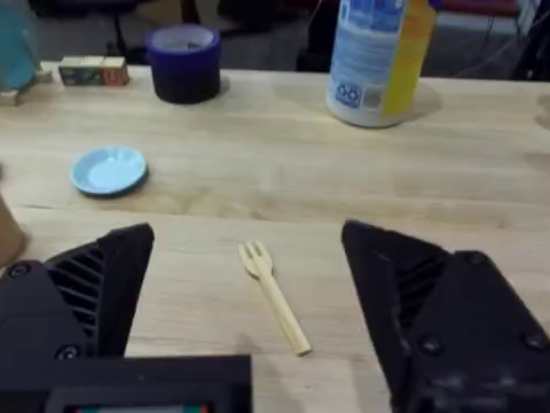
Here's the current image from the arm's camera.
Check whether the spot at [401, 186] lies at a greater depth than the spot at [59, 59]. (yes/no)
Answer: No
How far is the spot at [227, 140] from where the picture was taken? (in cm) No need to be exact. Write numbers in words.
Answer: Fifty centimetres
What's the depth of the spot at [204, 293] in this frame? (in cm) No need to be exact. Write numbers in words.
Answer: Thirty-five centimetres
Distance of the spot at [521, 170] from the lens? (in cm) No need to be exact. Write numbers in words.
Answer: Forty-nine centimetres
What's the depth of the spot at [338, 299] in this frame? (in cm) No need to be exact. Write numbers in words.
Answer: Thirty-five centimetres
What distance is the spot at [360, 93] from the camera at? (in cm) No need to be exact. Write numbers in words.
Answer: Fifty centimetres
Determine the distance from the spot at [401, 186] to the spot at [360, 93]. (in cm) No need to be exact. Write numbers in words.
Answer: Thirteen centimetres
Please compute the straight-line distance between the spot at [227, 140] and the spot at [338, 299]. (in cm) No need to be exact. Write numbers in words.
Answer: Twenty-four centimetres
